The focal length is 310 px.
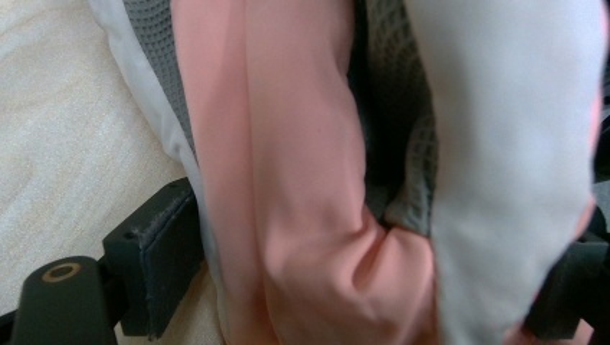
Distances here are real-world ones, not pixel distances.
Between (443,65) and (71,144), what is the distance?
4.10 inches

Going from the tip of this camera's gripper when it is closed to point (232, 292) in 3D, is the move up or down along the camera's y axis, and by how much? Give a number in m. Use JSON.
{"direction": "down", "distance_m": 0.021}

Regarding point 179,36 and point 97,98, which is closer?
point 179,36

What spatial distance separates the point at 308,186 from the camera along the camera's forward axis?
5.9 cm

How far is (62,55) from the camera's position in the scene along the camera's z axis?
0.10m

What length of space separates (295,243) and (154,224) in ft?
0.10

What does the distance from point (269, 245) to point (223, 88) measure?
0.111 feet

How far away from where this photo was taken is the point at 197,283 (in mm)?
87

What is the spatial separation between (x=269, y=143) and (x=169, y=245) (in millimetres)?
34

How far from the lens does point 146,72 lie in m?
0.08

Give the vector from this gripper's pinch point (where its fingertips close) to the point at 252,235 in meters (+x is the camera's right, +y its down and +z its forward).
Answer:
(-0.021, 0.006, -0.044)

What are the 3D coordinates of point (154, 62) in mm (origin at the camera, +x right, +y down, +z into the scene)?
(-38, -28, 77)

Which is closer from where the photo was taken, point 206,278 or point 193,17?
point 193,17

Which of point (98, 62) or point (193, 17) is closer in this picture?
point (193, 17)

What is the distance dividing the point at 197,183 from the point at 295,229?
0.106ft

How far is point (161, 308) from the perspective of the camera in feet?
0.23

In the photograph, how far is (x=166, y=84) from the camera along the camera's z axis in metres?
0.08

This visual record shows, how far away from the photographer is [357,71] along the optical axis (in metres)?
0.06

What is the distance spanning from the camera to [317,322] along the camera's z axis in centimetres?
6.1

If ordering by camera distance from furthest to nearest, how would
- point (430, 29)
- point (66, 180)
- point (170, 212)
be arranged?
point (66, 180), point (170, 212), point (430, 29)

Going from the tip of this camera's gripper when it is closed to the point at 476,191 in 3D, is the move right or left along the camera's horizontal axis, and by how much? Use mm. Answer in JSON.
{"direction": "right", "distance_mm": 18}

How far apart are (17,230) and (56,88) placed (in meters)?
0.04

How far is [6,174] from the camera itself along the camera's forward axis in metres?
0.09

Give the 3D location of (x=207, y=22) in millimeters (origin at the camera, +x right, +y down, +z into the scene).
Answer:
(-20, -31, 64)

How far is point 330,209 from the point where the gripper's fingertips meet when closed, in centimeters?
5.5

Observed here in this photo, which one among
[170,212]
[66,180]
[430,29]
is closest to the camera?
[430,29]

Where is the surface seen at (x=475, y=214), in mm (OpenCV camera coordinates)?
(28, 7, 51)
